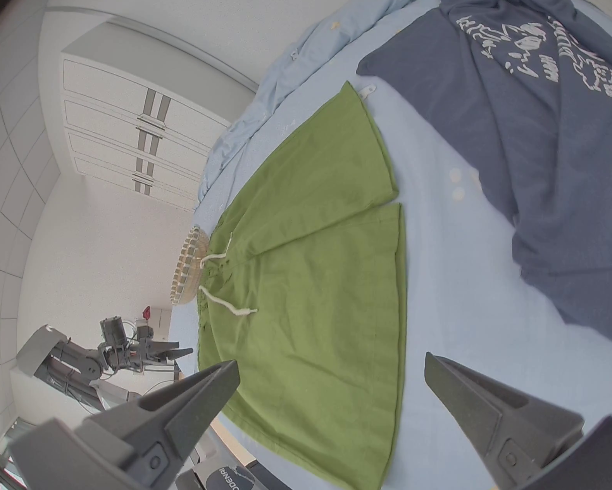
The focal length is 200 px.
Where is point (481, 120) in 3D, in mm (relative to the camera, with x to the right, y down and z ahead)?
(146, -112, 119)

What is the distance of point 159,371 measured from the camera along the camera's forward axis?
7.763ft

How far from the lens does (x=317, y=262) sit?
225 mm

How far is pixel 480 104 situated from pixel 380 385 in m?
0.263

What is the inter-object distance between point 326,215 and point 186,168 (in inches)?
77.86

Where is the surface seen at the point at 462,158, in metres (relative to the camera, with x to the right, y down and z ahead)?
(0.129, -0.076, 0.132)

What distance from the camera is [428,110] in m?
0.170

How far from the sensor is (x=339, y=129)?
27.9 cm

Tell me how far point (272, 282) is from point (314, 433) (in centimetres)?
19.5

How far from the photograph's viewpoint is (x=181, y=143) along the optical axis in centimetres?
141.5

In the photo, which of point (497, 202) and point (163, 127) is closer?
point (497, 202)

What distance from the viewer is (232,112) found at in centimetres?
129.0

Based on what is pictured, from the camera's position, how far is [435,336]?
0.374ft

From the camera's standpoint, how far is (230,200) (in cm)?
62.6

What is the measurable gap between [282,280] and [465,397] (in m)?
0.238

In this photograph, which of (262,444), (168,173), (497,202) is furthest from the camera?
(168,173)

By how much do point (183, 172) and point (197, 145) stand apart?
1.419 feet

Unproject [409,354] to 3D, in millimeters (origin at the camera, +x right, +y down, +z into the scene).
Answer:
(76, 81, 123)

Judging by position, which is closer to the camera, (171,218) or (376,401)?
(376,401)

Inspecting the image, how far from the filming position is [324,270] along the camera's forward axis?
0.212 meters

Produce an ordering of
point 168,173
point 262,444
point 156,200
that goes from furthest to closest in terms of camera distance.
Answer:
point 156,200 → point 168,173 → point 262,444

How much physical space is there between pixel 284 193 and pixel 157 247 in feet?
8.996

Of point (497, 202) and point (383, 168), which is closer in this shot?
point (497, 202)
